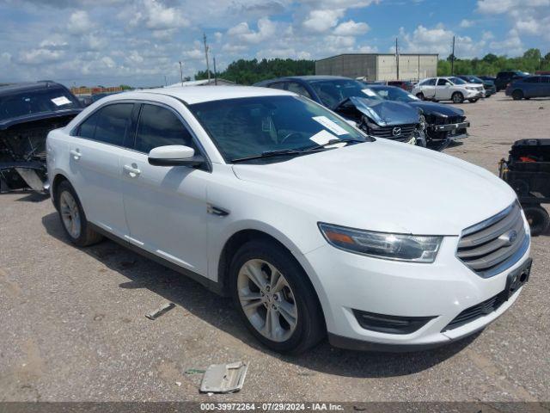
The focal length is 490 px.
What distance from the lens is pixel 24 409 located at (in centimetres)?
276

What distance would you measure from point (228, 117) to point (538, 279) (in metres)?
2.89

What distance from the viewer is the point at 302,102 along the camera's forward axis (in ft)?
14.8

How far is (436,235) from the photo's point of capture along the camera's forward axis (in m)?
2.62

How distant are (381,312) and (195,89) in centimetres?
281

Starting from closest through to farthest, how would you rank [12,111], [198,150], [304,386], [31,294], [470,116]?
1. [304,386]
2. [198,150]
3. [31,294]
4. [12,111]
5. [470,116]

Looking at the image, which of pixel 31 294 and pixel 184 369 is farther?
pixel 31 294

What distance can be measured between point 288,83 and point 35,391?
780 centimetres

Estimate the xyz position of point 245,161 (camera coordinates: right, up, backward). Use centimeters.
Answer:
(-21, 32, -342)

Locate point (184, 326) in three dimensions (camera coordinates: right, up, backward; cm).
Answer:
(-67, -88, -358)

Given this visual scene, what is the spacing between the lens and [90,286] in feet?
14.3

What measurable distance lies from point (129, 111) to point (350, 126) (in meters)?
2.00

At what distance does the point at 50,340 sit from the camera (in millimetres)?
3496

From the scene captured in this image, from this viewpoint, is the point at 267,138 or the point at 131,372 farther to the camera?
the point at 267,138

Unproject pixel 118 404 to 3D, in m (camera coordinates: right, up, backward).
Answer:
(-0.89, -1.13, -2.76)

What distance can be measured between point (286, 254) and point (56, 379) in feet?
5.40

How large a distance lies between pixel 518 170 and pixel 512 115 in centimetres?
1756

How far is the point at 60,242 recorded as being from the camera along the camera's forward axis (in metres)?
5.65

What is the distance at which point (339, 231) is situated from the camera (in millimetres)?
2668

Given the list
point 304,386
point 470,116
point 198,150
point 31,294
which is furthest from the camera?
point 470,116

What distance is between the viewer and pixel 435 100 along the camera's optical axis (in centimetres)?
3114

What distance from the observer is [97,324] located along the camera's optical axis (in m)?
3.68

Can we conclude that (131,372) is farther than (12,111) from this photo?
No
